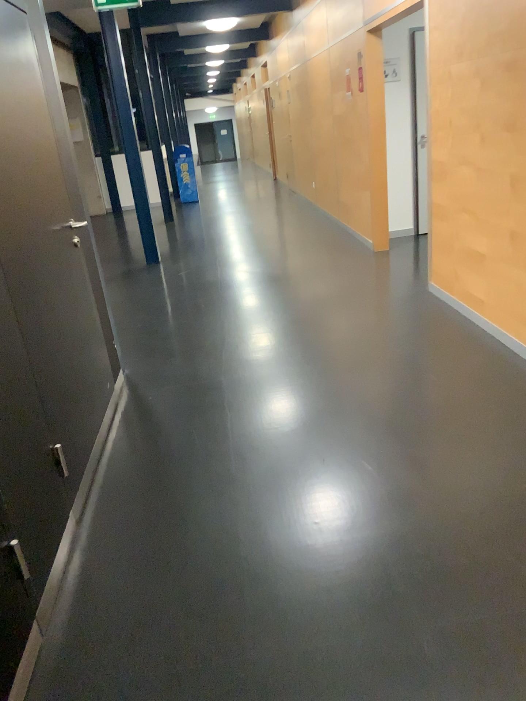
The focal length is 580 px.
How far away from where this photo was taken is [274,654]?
161 centimetres

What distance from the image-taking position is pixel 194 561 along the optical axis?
1.99m

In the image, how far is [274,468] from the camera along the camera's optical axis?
8.11 feet

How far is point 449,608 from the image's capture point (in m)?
1.69

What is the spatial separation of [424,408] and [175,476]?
1228 mm

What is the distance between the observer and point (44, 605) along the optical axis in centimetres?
181

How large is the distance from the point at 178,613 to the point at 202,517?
46 centimetres

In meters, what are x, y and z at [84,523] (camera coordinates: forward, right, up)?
(2.25, -0.68, -0.70)

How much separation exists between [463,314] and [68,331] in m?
2.61

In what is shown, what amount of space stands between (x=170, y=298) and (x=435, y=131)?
2431 mm

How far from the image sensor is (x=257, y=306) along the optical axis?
4.55 metres

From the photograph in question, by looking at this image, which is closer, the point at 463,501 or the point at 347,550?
the point at 347,550

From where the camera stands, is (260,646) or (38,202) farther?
(38,202)

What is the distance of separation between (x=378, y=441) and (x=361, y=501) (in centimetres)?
44

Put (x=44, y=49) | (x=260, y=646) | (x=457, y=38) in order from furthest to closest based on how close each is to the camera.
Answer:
1. (x=457, y=38)
2. (x=44, y=49)
3. (x=260, y=646)

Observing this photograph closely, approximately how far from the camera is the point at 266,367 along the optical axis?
3.47 metres

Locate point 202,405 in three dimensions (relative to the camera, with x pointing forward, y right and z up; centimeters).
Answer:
(309, -31, -33)

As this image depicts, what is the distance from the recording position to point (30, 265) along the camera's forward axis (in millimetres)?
2084

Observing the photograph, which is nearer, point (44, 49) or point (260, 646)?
point (260, 646)

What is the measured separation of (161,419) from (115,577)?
43.6 inches

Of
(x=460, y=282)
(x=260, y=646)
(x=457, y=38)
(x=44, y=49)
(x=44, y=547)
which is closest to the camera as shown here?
(x=260, y=646)

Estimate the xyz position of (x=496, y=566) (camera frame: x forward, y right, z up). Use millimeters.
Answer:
(1813, 729, -698)

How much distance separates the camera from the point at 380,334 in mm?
3779
